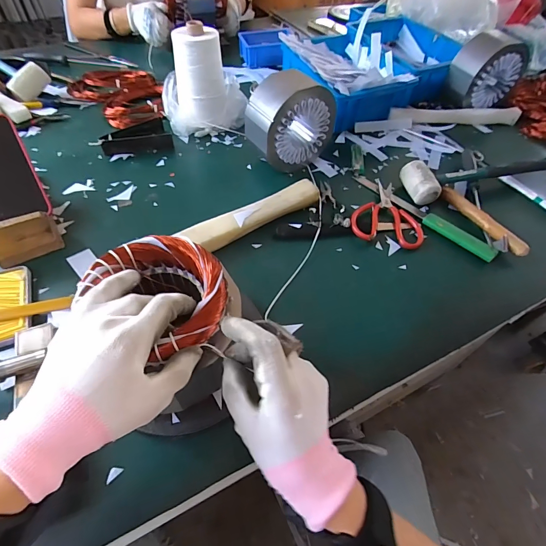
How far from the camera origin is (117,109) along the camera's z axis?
0.718 m

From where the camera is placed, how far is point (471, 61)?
0.681 m

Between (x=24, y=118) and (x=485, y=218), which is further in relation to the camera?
(x=24, y=118)

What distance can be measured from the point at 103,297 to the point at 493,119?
2.824ft

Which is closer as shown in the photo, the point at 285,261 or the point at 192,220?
the point at 285,261

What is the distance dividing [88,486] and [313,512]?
21.9cm

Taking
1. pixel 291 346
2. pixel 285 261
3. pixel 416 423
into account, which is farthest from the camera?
pixel 416 423

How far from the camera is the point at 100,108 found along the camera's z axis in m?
0.733

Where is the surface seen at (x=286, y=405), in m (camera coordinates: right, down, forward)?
(0.009, 0.092, 0.237)

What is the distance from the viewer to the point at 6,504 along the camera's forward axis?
0.189m

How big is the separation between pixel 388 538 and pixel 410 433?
89.7cm

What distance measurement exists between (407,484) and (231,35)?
111.8 centimetres

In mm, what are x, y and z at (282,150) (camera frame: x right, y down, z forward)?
(16, -209, 585)

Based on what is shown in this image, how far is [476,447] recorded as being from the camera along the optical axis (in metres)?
1.030

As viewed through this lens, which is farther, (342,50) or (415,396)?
(415,396)

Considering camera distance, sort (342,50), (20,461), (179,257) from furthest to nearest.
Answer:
(342,50), (179,257), (20,461)

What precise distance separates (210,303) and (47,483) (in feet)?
0.511

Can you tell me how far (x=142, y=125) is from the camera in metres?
0.675

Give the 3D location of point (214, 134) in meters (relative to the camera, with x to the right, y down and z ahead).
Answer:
(-0.120, -0.283, 0.698)

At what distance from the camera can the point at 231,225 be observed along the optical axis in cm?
50.3

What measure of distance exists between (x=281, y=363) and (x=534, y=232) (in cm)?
54.1

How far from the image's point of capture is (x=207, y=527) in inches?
34.77

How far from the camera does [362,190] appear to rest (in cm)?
60.3
